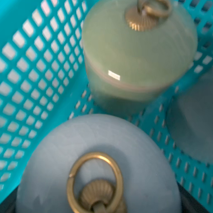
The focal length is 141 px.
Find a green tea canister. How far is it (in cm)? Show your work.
Pixel: (138, 51)
Endpoints: (95, 3), (167, 87)
Apparent size = sqrt((167 - 95)**2 + (87 - 3)**2) = 111 px
Real size ~ 7.3 cm
Depth = focal length * real size / apparent size = 141 * 7.3 / 111 = 9.3 cm
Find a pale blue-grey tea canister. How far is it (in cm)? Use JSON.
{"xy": [97, 153], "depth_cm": 6.2}
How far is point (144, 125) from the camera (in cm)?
16.5
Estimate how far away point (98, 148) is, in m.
0.066
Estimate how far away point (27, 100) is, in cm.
13.3
